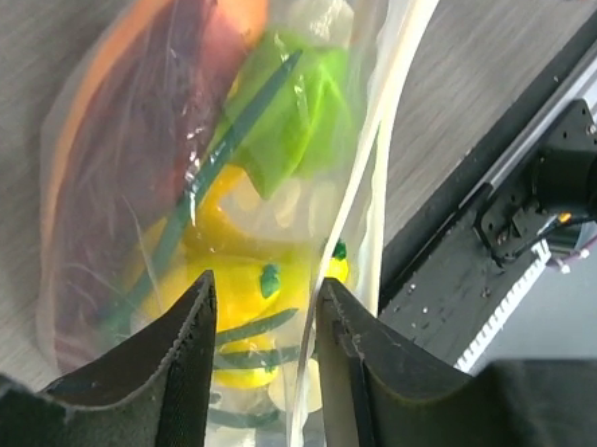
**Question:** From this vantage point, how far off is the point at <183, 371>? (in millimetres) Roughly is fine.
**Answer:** 87

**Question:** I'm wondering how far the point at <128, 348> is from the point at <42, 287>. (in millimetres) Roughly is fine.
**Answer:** 251

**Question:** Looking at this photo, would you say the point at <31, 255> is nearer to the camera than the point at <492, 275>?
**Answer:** yes

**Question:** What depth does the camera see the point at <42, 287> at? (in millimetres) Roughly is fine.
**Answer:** 309

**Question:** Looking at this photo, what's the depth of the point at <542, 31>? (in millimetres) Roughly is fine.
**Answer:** 527

